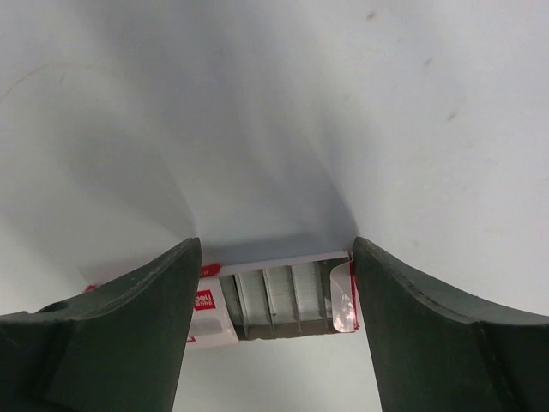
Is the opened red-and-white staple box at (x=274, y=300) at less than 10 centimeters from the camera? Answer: no
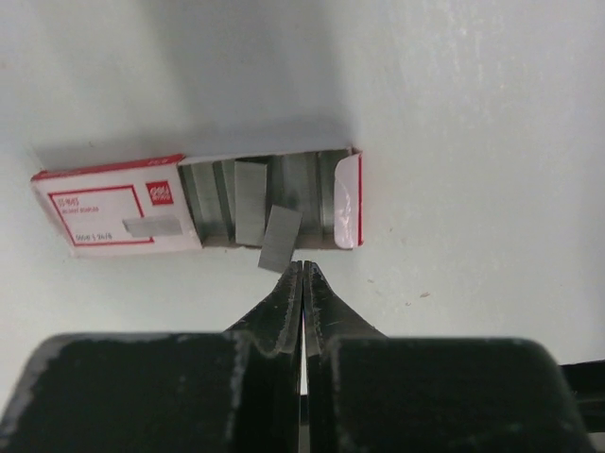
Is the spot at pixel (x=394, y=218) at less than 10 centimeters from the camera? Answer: no
